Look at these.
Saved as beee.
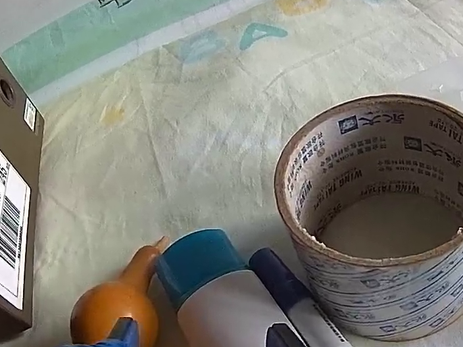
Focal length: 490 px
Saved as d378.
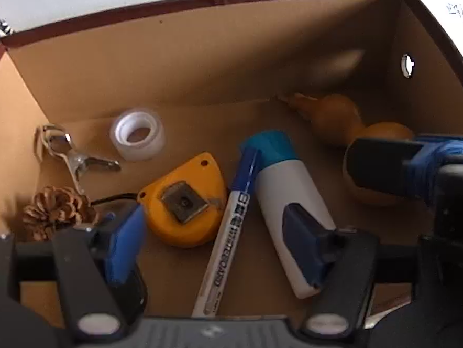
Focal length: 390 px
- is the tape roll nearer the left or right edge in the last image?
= left
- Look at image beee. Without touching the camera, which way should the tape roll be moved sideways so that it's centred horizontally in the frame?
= left
